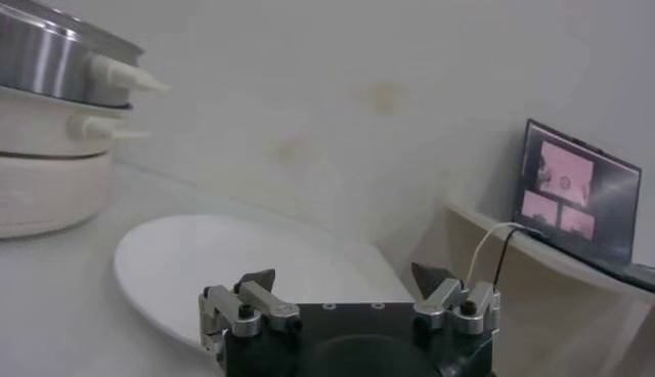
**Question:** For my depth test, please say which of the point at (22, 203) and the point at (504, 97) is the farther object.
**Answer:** Of the point at (22, 203) and the point at (504, 97), the one with the larger depth is the point at (504, 97).

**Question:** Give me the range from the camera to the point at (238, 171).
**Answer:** In camera coordinates, the point at (238, 171) has a depth of 731 mm.

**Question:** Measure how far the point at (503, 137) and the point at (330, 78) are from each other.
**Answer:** Measured point to point, the point at (503, 137) and the point at (330, 78) are 437 mm apart.

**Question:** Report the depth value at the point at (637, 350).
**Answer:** The point at (637, 350) lies at roughly 806 mm from the camera.

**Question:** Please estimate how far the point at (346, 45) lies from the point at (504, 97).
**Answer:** The vector from the point at (346, 45) to the point at (504, 97) has a length of 388 mm.

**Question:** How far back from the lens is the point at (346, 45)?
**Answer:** In this image, the depth of the point at (346, 45) is roughly 700 mm.

